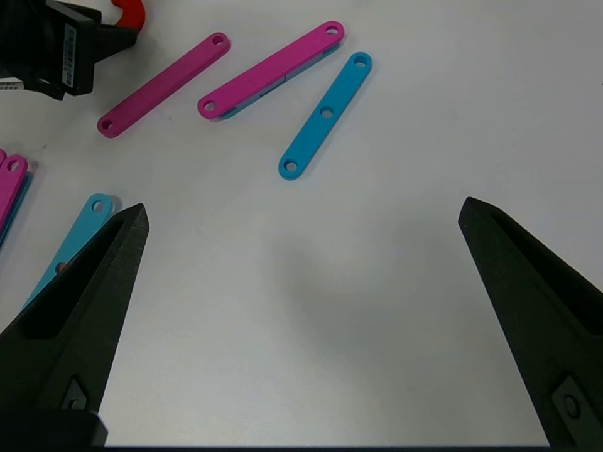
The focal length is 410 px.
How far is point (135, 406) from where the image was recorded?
25.1 centimetres

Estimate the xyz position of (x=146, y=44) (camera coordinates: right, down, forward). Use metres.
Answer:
(-0.133, -0.155, 0.341)

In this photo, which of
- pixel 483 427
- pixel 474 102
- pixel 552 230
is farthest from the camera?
pixel 474 102

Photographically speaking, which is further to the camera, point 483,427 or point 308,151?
point 308,151

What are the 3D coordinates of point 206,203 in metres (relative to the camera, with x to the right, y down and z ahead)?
(-0.069, -0.016, 0.293)

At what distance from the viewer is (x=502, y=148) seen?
0.30m

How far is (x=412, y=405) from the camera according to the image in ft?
0.81

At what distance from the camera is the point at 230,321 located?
266 millimetres

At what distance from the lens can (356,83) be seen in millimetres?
311

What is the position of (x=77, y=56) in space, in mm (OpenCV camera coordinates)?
(-146, -111, 256)

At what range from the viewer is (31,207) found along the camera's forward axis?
298 mm

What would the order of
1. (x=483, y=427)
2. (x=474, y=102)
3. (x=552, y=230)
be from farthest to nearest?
(x=474, y=102) > (x=552, y=230) > (x=483, y=427)

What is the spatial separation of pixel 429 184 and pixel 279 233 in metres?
0.11

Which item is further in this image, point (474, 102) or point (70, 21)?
point (474, 102)

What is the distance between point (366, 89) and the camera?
1.045ft

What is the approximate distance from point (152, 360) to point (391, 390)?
153 mm

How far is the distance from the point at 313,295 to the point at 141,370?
12.3 cm

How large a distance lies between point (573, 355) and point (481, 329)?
19.6cm

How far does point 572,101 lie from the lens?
0.31m

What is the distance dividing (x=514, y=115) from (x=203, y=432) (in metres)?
0.30

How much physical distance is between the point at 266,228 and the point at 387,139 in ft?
0.36

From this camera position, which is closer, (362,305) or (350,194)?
(362,305)

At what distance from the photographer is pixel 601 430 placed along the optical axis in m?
0.07
